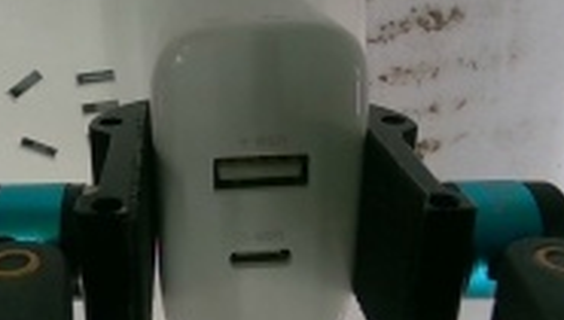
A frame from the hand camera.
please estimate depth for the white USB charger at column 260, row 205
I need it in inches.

It's 3.8in away.

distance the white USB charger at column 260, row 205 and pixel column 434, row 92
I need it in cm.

About 9.6cm, straight-line.

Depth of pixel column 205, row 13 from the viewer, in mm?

It's roughly 94mm from the lens.

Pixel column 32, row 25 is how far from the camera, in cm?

Around 12.4cm.

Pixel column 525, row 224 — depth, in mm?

About 94mm.

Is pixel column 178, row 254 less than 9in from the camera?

Yes.

